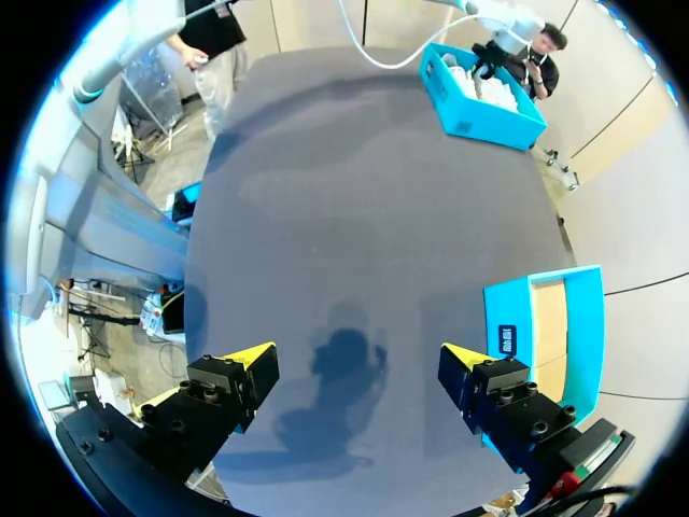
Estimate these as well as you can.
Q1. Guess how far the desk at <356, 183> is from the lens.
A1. 45.7 centimetres

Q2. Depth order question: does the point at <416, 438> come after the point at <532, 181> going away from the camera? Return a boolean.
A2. False

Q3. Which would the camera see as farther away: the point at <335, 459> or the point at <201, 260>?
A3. The point at <201, 260>

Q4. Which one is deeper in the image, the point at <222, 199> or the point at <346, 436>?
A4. The point at <222, 199>

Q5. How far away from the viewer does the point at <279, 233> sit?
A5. 42.8 centimetres

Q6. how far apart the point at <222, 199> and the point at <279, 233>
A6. 18.1 centimetres

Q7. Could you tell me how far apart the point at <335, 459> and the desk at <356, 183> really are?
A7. 58.3 centimetres

